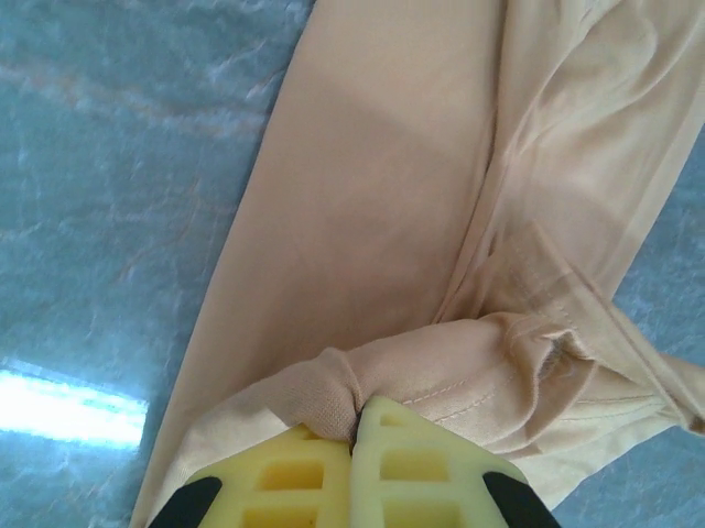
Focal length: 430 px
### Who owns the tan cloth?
The photo can't tell me who owns it.

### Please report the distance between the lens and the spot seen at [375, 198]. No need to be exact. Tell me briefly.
Depth: 18 cm.

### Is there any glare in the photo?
Yes, a bright reflection at lower left

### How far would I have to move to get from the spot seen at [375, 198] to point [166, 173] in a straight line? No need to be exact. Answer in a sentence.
They're about 8 cm apart.

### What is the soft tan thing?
A piece of fabric or clothing

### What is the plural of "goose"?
Geese

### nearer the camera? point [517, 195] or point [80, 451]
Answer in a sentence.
Point [80, 451] is closer to the camera.

